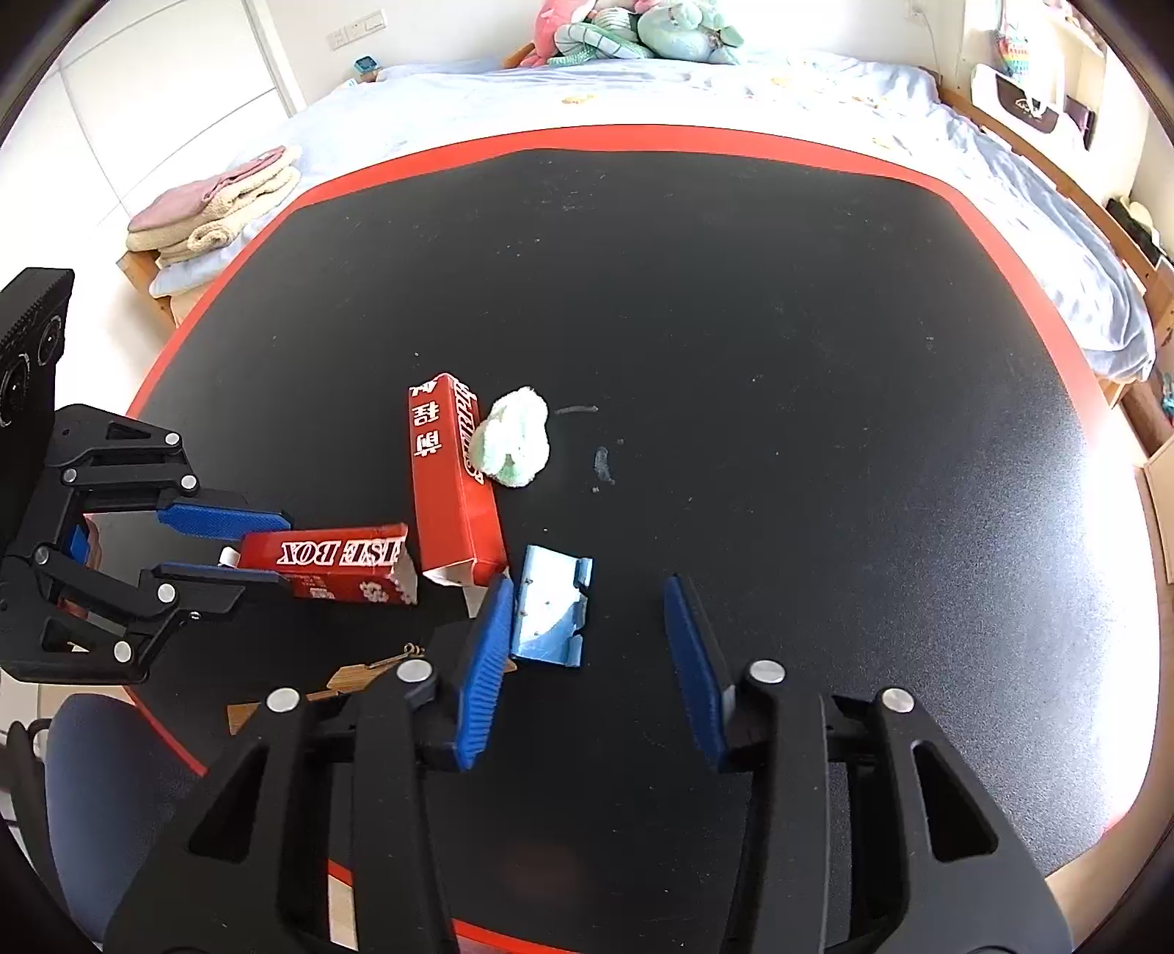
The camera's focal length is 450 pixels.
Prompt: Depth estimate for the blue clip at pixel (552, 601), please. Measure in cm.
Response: Approx. 12.3 centimeters

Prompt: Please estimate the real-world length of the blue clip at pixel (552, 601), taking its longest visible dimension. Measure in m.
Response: Approx. 0.031 meters

